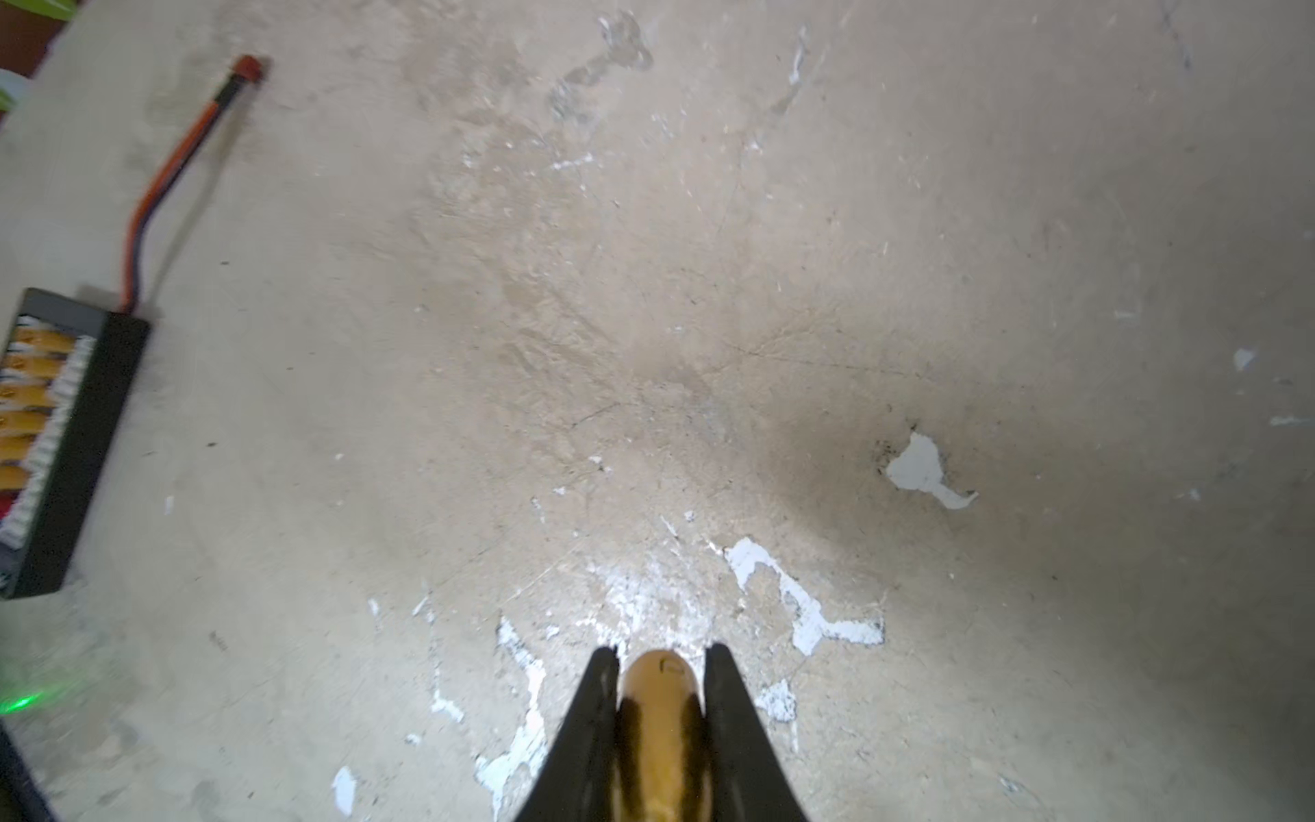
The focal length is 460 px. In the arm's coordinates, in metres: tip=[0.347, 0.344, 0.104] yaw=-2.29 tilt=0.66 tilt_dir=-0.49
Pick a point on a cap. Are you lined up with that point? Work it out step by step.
Cap: pixel (660, 710)
Spot straight below the gripper: (657, 673)
Gap right in the image ≈ 0.004 m
Gap up in the image ≈ 0.000 m
Image right, in the arm's axes = (cos(yaw), sin(yaw)) = (cos(-2.29), sin(-2.29)) = (-0.659, -0.752)
Image up, in the arm's axes = (-sin(yaw), cos(yaw)) = (0.752, -0.659)
Move = gap right × image right + gap up × image up = 0.004 × (-0.659, -0.752) + 0.000 × (0.752, -0.659) = (-0.003, -0.003) m
New position = tip + move = (0.347, 0.344) + (-0.003, -0.003) = (0.344, 0.341) m
Length of the move = √((-0.003)² + (-0.003)²) = 0.004 m
Lined up (within 0.02 m)? 0.004 < 0.02, so yes
